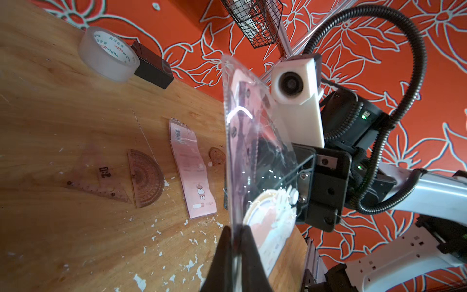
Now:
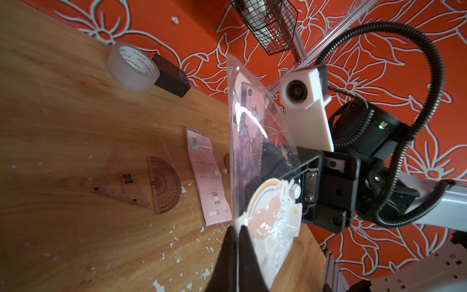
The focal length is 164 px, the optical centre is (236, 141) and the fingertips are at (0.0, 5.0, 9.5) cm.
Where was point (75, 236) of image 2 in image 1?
[45, 233]
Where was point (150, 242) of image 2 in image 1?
[130, 236]
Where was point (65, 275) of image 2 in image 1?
[34, 274]
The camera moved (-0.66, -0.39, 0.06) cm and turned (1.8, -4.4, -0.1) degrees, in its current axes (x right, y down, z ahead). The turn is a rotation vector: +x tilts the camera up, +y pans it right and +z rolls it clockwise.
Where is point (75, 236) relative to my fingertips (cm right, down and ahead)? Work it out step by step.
Same point in image 1: (45, 233)
Lens distortion: small
Without the rotation = (45, 233) rotated by (-1.8, 4.4, 0.1) degrees = (69, 232)
Parallax in x = 69 - 75 = -6 px, too small to triangulate
Depth by eye: about 17.7 cm
Right of the camera: about -17.4 cm
Down from the camera: about 9.7 cm
Offset = (right, down, depth) - fingertips = (-17.4, 9.7, 17.7) - (0.0, 5.0, 9.5) = (-17.4, 4.7, 8.2) cm
Would the fingertips close on that exact spot? no
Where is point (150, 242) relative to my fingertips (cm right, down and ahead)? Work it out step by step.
Same point in image 1: (130, 236)
Lens distortion: small
Without the rotation = (130, 236) rotated by (-1.8, 4.4, 0.1) degrees = (145, 238)
Parallax in x = 145 - 150 = -5 px, too small to triangulate
Depth by eye: about 22.6 cm
Right of the camera: about -11.9 cm
Down from the camera: about 13.1 cm
Offset = (right, down, depth) - fingertips = (-11.9, 13.1, 22.6) - (0.0, 5.0, 9.5) = (-11.9, 8.1, 13.1) cm
Would the fingertips close on that exact spot? no
